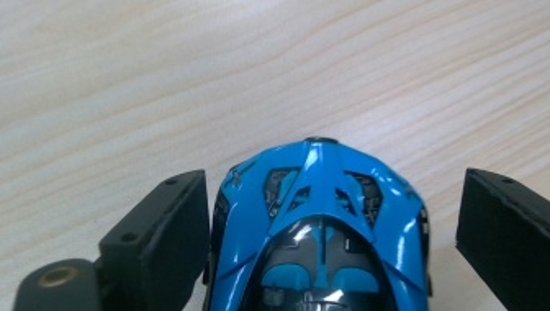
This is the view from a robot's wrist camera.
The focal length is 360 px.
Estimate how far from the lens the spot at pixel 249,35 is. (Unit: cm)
16.3 centimeters

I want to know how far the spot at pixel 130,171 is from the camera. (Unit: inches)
5.5 inches

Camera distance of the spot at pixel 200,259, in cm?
8.7 centimeters

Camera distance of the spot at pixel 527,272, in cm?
6.4 centimeters

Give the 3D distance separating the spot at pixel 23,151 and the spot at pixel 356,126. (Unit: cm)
13.0 centimeters

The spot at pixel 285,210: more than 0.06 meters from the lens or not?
Yes

